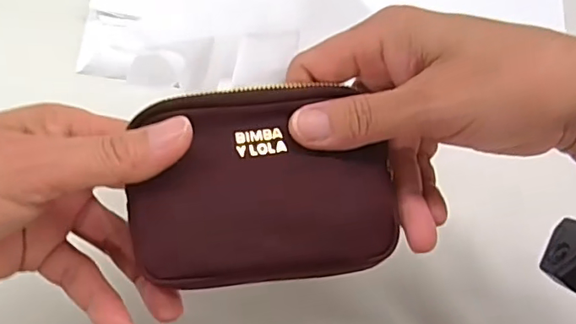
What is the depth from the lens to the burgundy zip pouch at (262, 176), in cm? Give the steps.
Edges: (125, 188), (393, 186)
True size across the line of sight ≈ 11.3 cm
Size in the image = √((393 - 125)² + (188 - 186)²) = 268 px
Focal length ≈ 530 px
Depth = focal length · true size / size in the image = 530 · 11.3 / 268 = 22.3 cm
